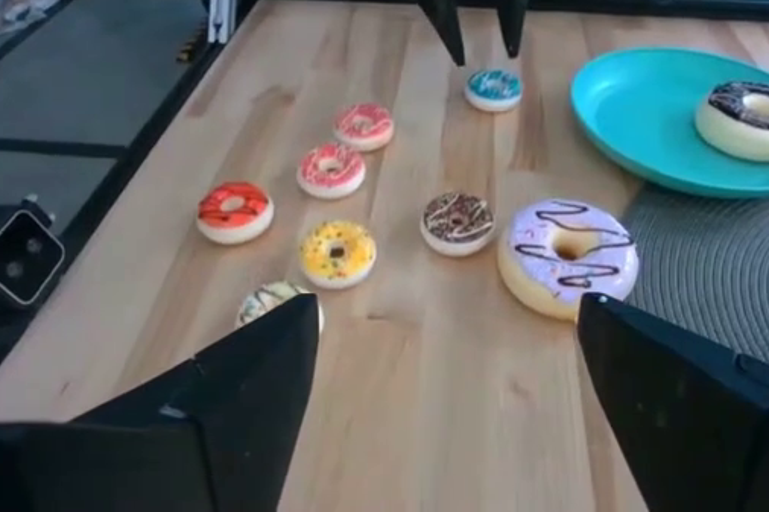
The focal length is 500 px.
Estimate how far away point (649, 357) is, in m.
0.08
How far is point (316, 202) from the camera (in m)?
0.36
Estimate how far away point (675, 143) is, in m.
0.40
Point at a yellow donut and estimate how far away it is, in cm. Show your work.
Location: (336, 245)
Endpoints: (301, 254), (376, 254)
Size in the image = 376 - 301 = 75 px
Actual size ~ 4.5 cm
Depth = focal length * actual size / size in the image = 500 * 4.5 / 75 = 30.0 cm
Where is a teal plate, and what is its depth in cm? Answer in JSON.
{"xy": [640, 87], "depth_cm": 45.2}
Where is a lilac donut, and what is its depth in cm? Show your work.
Location: (566, 251)
Endpoints: (505, 281), (627, 231)
Size in the image = sqrt((627 - 505)**2 + (281 - 231)**2) = 132 px
Actual size ~ 8.1 cm
Depth = focal length * actual size / size in the image = 500 * 8.1 / 132 = 30.7 cm
